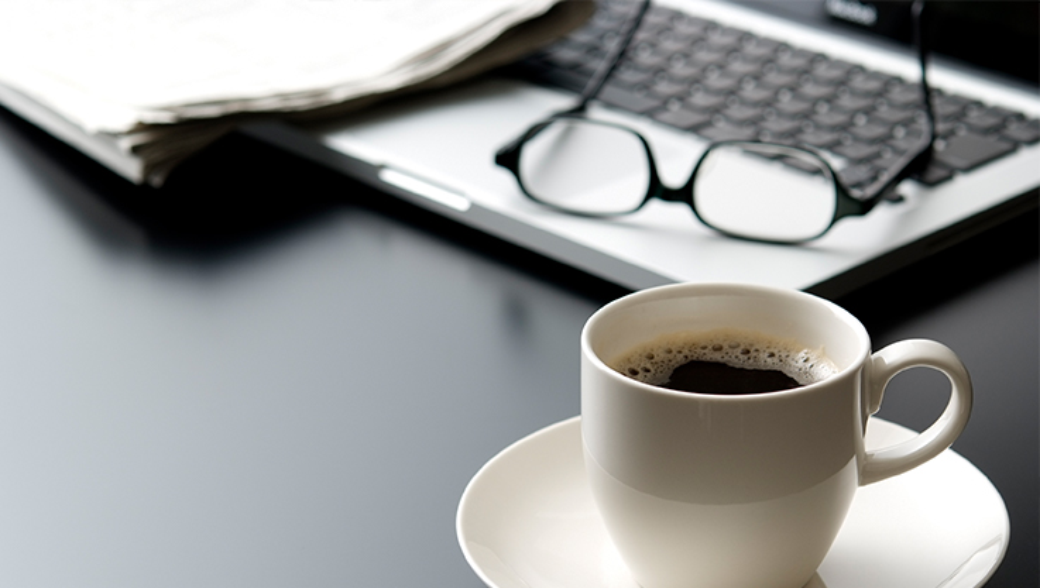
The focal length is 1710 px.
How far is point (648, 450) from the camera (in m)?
0.432
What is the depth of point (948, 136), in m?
0.696
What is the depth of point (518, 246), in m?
0.656
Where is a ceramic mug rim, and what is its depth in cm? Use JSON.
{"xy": [723, 291], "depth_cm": 46.9}
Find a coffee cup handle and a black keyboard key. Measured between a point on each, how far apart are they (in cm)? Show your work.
Coffee cup handle: pixel (937, 429), depth ≈ 45.5 cm
Black keyboard key: pixel (970, 151), depth ≈ 67.6 cm
Difference across the image ≈ 11.4 cm
Depth difference = 67.6 − 45.5 = 22.1 cm
Total distance = √(difference across the image² + depth difference²) = √(11.4² + 22.1²) = 24.9 cm
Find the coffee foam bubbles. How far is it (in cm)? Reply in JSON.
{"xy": [727, 354], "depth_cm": 47.1}
